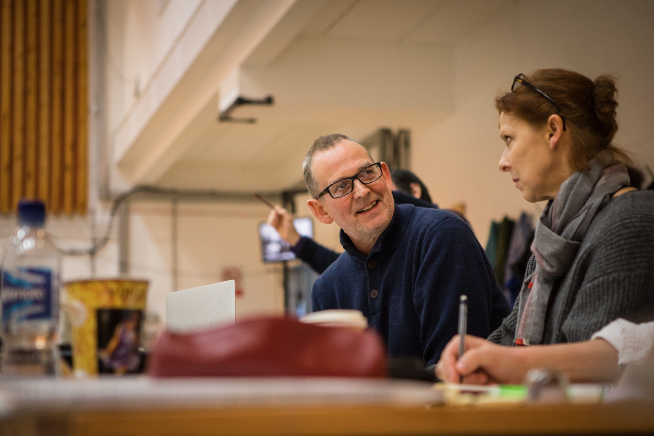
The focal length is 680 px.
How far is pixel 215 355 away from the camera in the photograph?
0.56m

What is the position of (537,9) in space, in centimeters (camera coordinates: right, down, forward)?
(134, -132, 430)

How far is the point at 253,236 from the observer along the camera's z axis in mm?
8805

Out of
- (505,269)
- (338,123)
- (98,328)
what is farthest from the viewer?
(338,123)

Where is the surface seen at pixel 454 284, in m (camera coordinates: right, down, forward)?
(0.30, 0.16, 1.59)

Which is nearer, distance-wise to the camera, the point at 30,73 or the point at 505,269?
the point at 505,269

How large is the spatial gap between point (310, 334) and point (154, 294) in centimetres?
789

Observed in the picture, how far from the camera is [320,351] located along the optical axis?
58cm

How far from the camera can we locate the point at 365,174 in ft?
6.43

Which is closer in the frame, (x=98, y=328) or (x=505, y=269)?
(x=98, y=328)

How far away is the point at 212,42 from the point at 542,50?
7.13 feet

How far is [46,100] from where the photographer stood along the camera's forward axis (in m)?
7.76

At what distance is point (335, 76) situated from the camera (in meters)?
4.95

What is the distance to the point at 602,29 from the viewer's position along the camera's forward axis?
379 centimetres

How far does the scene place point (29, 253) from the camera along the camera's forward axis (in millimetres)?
867

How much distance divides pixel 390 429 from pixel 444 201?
5.10 meters

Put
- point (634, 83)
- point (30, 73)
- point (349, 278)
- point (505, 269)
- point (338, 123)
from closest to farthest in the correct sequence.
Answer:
point (349, 278) → point (634, 83) → point (505, 269) → point (338, 123) → point (30, 73)

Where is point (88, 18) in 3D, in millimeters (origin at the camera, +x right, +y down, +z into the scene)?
(-2851, -2392, 8086)

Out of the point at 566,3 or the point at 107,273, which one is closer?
the point at 566,3

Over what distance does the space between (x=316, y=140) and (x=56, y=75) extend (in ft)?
22.0

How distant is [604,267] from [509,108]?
47 centimetres

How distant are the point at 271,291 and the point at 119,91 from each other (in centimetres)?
311

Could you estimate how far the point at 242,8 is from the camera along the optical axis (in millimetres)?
4156
